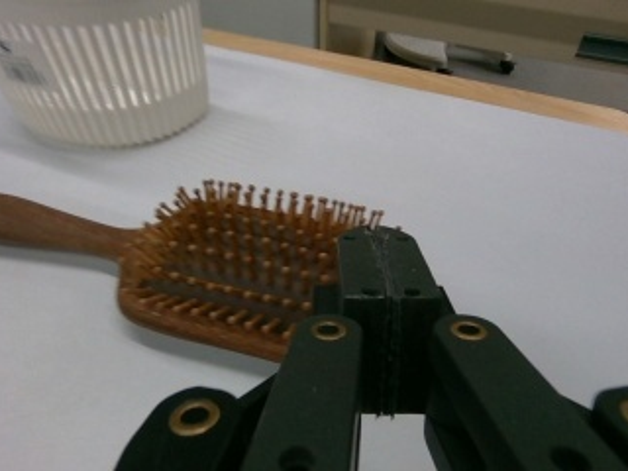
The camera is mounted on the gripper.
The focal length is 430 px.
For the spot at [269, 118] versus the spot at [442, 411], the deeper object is the spot at [269, 118].
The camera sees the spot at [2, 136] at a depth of 0.317 metres.
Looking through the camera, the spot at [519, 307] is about 0.204 metres away.
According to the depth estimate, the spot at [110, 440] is 0.160 metres from the camera.
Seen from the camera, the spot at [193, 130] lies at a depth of 0.325 metres.
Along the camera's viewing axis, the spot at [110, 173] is 0.284 metres out.
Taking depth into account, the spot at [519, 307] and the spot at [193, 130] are 0.254 metres apart.
